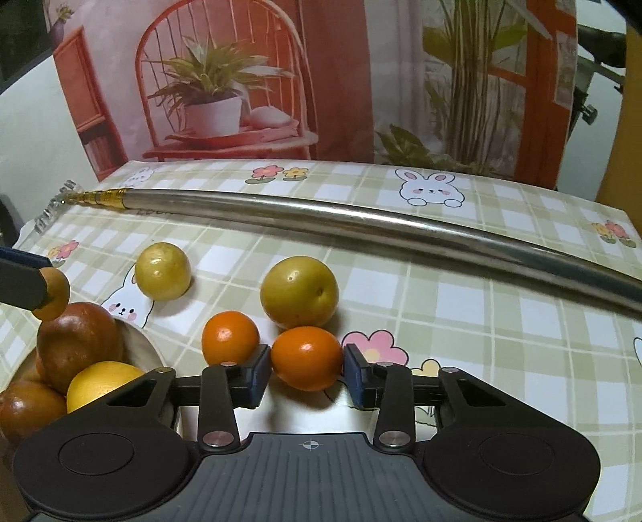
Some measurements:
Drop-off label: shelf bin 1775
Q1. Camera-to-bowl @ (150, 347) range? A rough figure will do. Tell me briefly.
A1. I'd say 18 cm.

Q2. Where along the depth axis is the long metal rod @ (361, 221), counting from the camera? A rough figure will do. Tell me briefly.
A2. The long metal rod @ (361, 221) sits about 24 cm away.

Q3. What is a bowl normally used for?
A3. It is used to hold food such as fruit.

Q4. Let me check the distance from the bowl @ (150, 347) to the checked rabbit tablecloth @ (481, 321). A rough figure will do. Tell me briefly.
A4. It comes to 23 cm.

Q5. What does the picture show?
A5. A black robot gripper reaches over a checked tablecloth with assorted fruit and a long metal rod, in front of a printed scene of a chair and plants.

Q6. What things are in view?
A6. Fruit, a bowl, a metal rod, a checked cloth, a gripper

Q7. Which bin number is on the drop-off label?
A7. Bin 1775

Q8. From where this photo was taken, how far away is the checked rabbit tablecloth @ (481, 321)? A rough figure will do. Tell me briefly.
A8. Looks like 19 cm.

